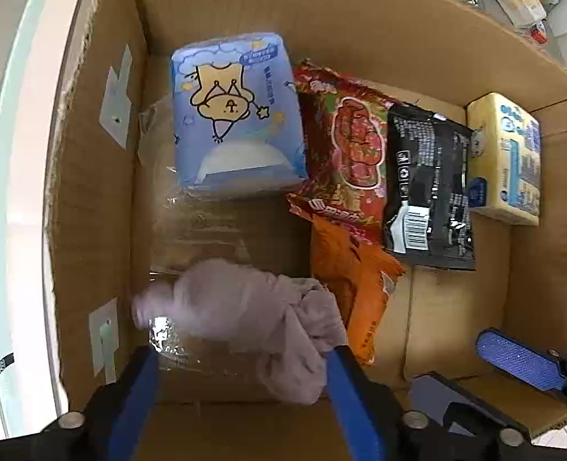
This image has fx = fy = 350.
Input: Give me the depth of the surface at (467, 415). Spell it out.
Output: ten centimetres
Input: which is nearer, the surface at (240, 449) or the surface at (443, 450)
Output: the surface at (443, 450)
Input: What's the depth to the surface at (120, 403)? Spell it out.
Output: eight centimetres
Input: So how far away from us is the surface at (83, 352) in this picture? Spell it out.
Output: twelve centimetres
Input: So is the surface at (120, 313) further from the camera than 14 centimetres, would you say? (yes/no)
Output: yes
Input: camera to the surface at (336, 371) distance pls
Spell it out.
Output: eleven centimetres
